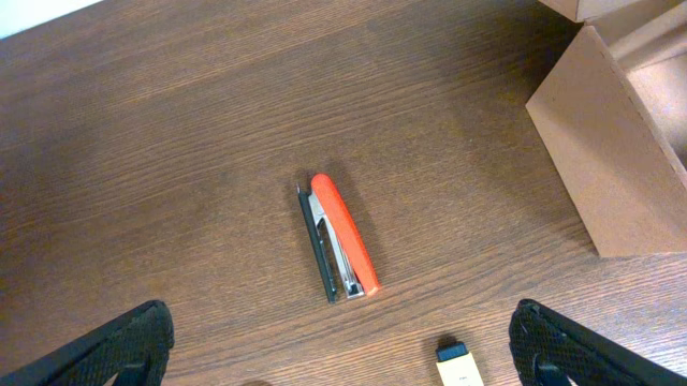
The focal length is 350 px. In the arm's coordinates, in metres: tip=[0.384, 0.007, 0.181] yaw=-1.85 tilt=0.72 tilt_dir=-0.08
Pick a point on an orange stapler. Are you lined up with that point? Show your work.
Orange stapler: pixel (325, 212)
Where the gripper would land, going straight down: (383, 293)
Offset right in the picture ≈ -0.043 m
Offset up in the picture ≈ 0.062 m
Picture right, in the arm's axes = (cos(yaw), sin(yaw)) = (cos(-1.85), sin(-1.85)) = (-0.276, -0.961)
Picture up, in the arm's axes = (-sin(yaw), cos(yaw)) = (0.961, -0.276)
Move = offset right * picture right + offset up * picture up = -0.043 * (-0.276, -0.961) + 0.062 * (0.961, -0.276) = (0.071, 0.024) m
New position = tip + move = (0.384, 0.007) + (0.071, 0.024) = (0.455, 0.031) m
Length of the move = sqrt(0.071^2 + 0.024^2) = 0.075 m
Lined up (within 0.02 m)? 0.075 >= 0.02, so no
